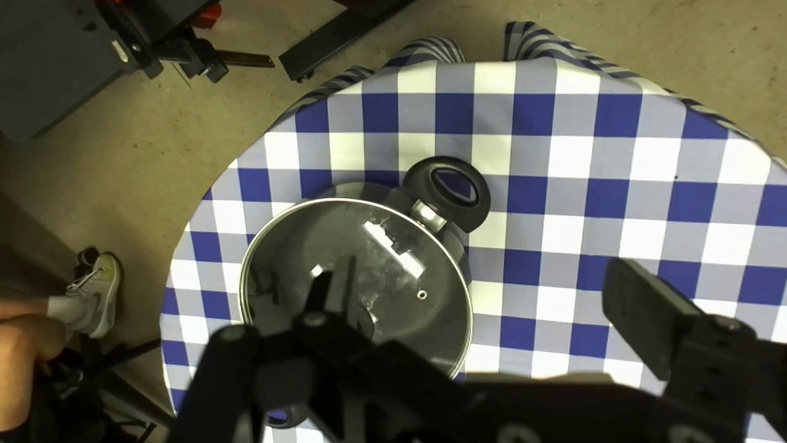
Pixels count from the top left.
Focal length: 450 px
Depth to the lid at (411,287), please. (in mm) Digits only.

560

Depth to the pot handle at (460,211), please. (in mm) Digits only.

407

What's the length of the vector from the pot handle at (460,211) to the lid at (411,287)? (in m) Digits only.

0.182

